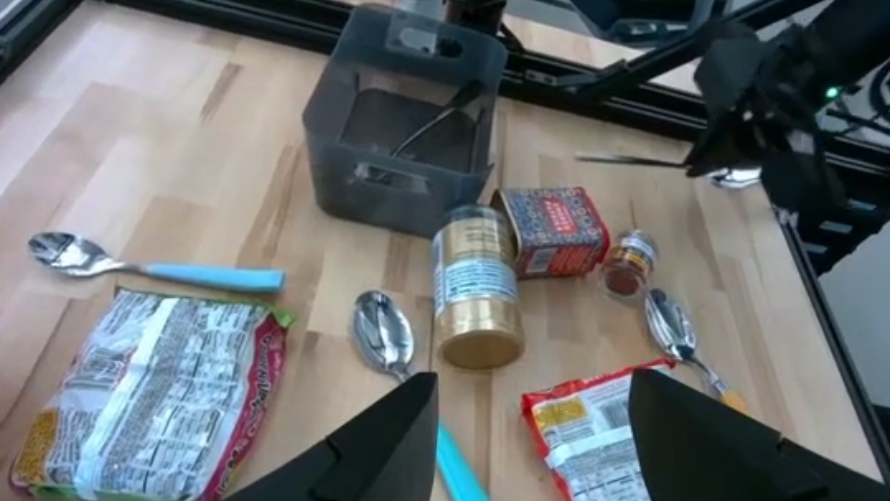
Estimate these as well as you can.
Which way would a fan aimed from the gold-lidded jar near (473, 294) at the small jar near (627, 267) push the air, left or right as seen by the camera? Right.
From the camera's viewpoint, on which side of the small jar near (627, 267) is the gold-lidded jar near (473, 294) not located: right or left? Right.
